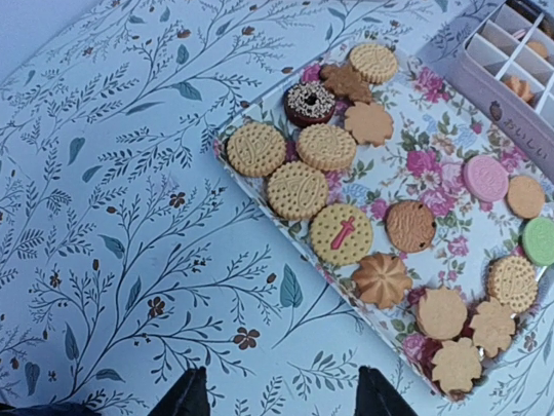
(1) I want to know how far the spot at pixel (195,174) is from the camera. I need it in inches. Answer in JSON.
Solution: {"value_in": 11.6}
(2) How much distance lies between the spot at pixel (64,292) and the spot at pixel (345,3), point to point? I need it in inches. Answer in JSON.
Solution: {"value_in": 16.6}
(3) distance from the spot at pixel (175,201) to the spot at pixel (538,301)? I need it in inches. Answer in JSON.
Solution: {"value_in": 12.5}
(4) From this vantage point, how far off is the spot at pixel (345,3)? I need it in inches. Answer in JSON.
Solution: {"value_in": 14.1}
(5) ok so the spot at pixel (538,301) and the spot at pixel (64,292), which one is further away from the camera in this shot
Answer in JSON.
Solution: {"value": "spot at pixel (64,292)"}
